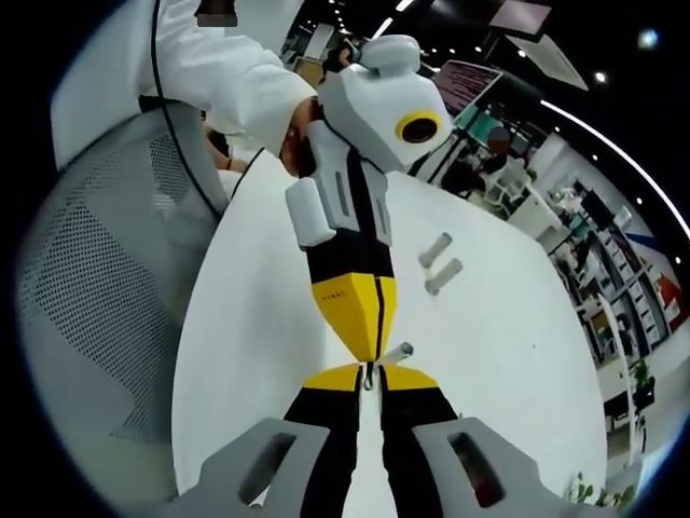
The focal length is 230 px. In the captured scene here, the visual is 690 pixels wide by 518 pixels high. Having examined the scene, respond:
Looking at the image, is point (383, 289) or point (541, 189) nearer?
point (383, 289)

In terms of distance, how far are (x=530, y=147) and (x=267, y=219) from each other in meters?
5.842

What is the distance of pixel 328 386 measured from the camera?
8.3 centimetres

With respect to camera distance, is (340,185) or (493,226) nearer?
(340,185)

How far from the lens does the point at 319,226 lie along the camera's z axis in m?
0.100

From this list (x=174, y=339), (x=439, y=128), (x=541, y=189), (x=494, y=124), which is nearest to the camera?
(x=439, y=128)

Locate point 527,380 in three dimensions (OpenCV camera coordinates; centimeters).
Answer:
(30.6, 21.0, 29.5)

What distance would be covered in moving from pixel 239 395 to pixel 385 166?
0.221m

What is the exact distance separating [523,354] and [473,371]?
0.544 feet

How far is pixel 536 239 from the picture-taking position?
2729 millimetres

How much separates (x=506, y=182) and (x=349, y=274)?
8.934 ft

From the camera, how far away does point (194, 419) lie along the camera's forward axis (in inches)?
4.89

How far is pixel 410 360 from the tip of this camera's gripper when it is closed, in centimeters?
14.2

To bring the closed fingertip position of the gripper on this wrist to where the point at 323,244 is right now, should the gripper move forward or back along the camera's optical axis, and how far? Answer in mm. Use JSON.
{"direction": "back", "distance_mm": 19}

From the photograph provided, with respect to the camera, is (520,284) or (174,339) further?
(520,284)

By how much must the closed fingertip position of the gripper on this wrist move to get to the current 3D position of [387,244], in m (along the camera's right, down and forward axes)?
(0.014, -0.075, 0.020)

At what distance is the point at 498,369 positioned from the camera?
11.31 inches

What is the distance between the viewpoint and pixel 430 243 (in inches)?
16.17

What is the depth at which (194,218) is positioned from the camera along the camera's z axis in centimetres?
23.0

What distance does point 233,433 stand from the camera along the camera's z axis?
0.133 metres

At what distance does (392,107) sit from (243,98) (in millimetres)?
124

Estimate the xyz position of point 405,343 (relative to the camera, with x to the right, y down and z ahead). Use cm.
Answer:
(4.0, 6.7, 18.5)

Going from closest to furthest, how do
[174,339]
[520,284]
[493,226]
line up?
[174,339]
[520,284]
[493,226]

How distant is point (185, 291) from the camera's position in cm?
21.7

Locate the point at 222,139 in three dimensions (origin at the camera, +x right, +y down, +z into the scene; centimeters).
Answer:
(-48.4, -44.4, 62.1)

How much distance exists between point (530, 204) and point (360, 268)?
11.731 feet

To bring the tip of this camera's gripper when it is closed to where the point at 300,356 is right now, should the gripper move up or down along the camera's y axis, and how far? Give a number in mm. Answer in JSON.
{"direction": "down", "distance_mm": 26}
